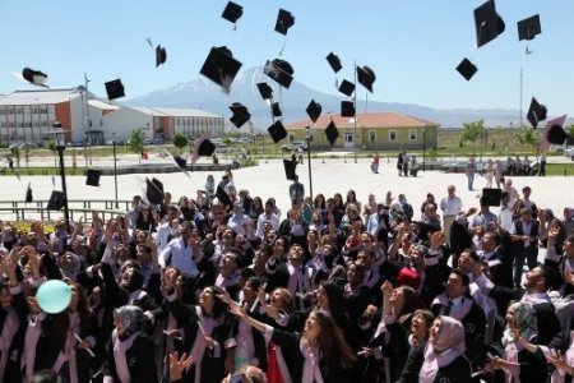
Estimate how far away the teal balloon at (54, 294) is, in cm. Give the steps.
Edge pixels: (35, 296), (72, 296)
Actual size ≈ 26.0 cm
Size in pixels = 72 - 35 = 37 px
Focal length ≈ 690 px
Distance from the camera = focal length × actual size / size in pixels = 690 × 26.0 / 37 = 484.9 cm
